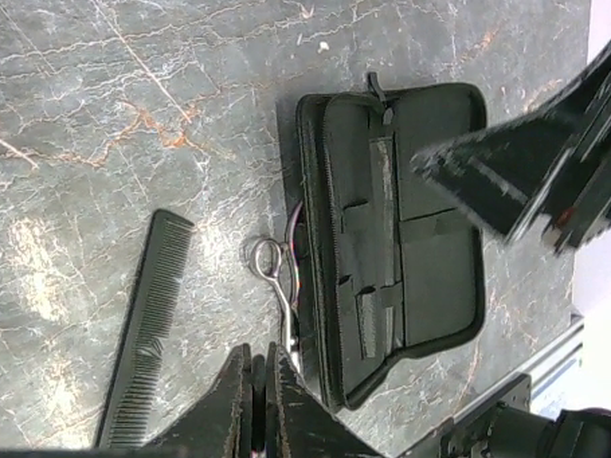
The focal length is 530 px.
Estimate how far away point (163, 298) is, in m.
0.294
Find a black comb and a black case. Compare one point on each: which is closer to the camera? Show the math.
Black comb: pixel (147, 327), depth ~ 29.0 cm
Black case: pixel (391, 259), depth ~ 41.5 cm
Compare the depths: 29.0 < 41.5
Closer to the camera: black comb
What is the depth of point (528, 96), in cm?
56.6
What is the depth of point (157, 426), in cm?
30.7
